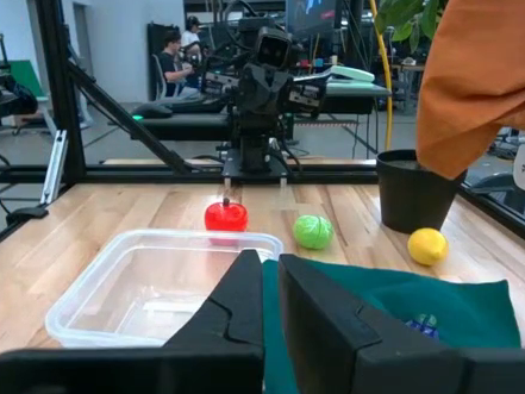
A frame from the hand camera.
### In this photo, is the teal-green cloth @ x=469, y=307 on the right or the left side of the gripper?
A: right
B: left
A

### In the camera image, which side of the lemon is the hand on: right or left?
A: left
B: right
A

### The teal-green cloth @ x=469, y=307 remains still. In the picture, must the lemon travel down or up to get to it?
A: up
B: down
B

